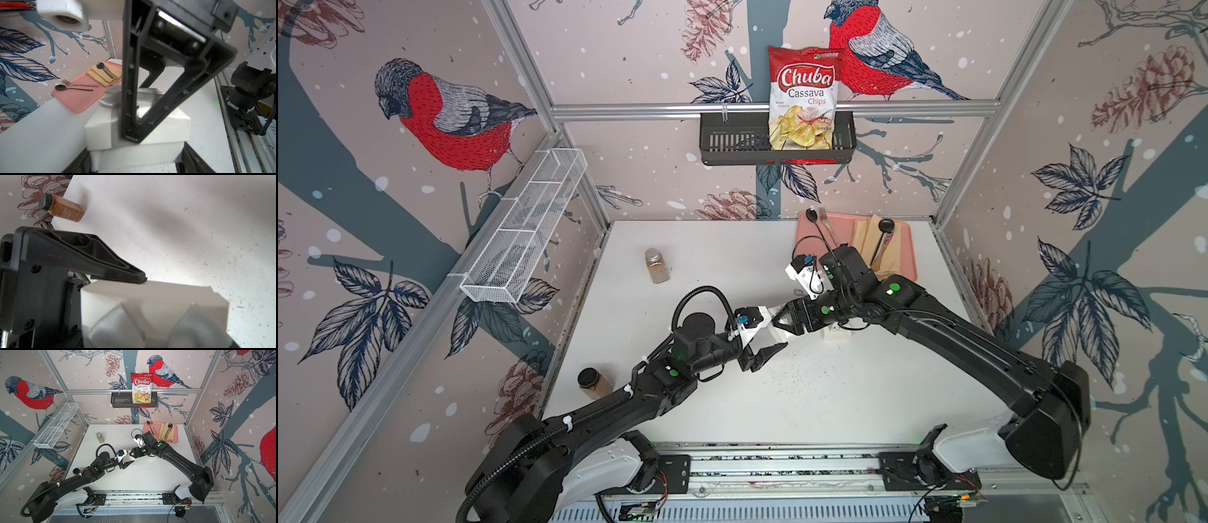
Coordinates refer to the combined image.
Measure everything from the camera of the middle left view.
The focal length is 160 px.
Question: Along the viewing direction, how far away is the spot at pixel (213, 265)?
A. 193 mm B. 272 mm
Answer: B

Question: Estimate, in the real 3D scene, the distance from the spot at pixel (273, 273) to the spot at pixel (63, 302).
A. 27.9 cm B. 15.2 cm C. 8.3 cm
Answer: A

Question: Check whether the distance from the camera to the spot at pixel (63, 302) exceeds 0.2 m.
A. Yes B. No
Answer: B

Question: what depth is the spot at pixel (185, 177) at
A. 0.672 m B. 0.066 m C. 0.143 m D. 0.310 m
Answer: D

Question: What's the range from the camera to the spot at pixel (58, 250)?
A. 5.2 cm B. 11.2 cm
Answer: B

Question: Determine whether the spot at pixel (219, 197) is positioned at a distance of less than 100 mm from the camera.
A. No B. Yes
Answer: A

